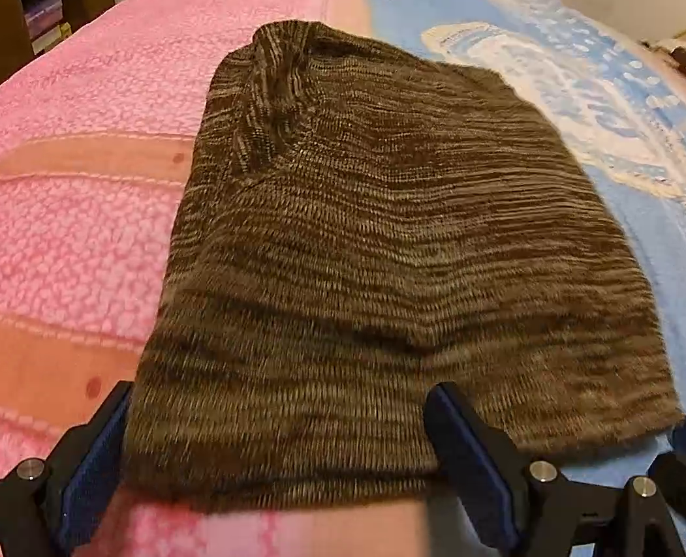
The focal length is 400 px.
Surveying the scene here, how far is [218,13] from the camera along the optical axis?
0.314 meters

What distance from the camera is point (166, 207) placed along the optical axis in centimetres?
15.2

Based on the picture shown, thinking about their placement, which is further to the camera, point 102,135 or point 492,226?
point 102,135

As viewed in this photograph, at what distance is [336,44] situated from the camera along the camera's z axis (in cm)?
20.4

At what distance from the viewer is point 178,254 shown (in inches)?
5.22

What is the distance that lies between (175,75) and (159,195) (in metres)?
0.119

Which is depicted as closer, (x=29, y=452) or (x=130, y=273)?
(x=29, y=452)

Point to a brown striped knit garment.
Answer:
[377, 252]

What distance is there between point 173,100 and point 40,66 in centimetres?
17.7

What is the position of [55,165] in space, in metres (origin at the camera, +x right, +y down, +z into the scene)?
(-0.142, -0.058, 0.157)

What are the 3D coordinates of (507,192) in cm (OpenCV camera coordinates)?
(7.0, -3.6, 15.6)

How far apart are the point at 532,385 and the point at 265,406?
0.286 feet

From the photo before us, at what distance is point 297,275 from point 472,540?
10.1cm

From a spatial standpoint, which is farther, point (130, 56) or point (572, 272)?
point (130, 56)

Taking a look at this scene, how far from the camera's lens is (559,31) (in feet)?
1.859

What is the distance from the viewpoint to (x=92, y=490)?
2.56 inches

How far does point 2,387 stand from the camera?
0.306 feet

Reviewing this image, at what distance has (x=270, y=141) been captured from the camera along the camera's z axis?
15.1cm
